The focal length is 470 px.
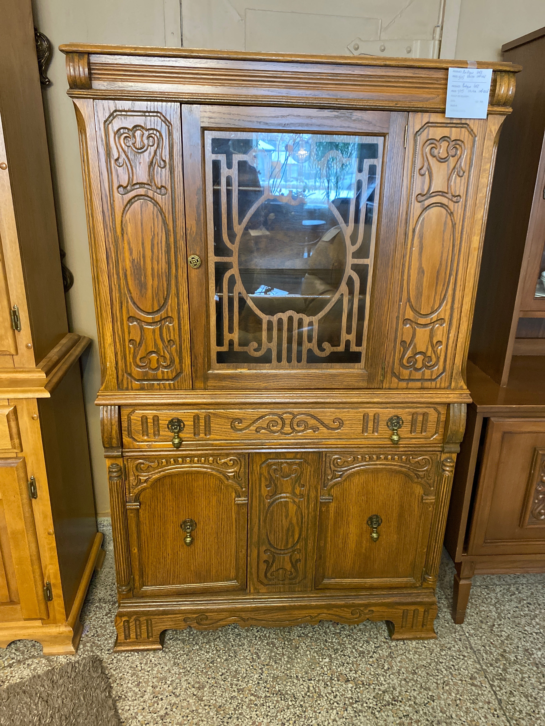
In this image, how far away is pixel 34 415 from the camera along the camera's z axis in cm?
139

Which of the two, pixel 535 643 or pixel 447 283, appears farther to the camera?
pixel 535 643

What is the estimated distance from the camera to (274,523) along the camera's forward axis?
157 cm

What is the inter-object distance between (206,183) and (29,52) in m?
0.80

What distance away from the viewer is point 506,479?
1.63m

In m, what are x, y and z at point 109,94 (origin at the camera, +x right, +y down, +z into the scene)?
(-0.40, -0.67, 1.18)

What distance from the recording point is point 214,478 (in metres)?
1.51

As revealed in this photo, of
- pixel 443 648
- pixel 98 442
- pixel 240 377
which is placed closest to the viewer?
pixel 240 377

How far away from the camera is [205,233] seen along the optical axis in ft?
4.29

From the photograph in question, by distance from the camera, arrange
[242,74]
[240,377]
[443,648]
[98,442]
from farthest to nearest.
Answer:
[98,442]
[443,648]
[240,377]
[242,74]

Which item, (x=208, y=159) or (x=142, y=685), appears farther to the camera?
(x=142, y=685)

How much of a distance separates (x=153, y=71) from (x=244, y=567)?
149 centimetres

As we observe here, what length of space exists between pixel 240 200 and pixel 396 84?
1.65ft

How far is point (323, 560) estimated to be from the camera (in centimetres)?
163

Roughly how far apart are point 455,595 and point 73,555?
55.2 inches

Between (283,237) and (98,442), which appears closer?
(283,237)

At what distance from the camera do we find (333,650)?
1.66m

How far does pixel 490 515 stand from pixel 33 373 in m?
1.58

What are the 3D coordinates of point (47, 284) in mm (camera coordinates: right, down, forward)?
(-742, -259, 1562)

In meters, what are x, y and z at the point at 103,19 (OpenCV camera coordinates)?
(-0.57, -1.17, 1.61)

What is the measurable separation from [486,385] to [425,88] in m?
0.97

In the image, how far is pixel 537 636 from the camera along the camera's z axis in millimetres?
1730

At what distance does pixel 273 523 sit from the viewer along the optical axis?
1.57 meters
